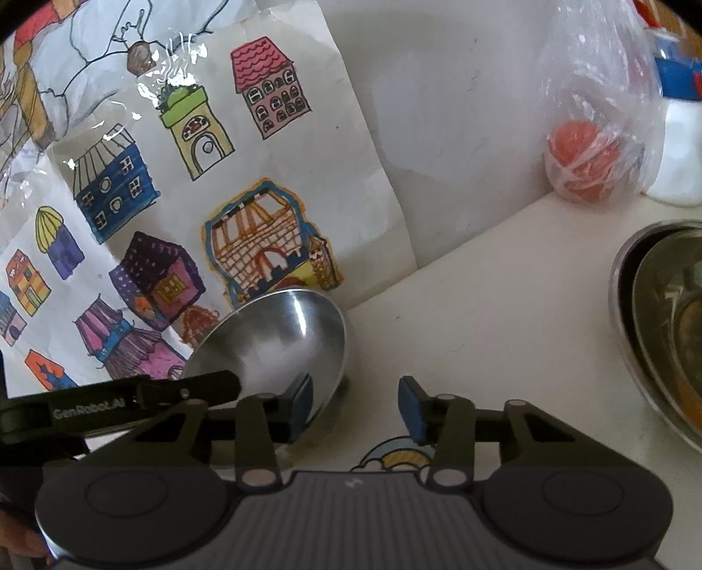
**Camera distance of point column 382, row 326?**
227 millimetres

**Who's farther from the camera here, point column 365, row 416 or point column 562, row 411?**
point column 365, row 416

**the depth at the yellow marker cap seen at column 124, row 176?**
no yellow marker cap visible

